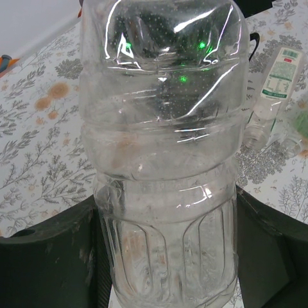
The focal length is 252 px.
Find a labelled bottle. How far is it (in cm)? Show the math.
Position in the image: (277, 80)
Edge pixels: (252, 149), (291, 49)
Size in pixels = √((291 − 252)² + (149 − 49)²) = 107 px
Real size ≈ 19.3 cm
Distance from the camera = focal length × real size ÷ size in pixels = 252 × 19.3 ÷ 107 = 45.5 cm
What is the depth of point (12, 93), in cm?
51.1
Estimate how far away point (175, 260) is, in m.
0.10
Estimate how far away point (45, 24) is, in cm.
58.0
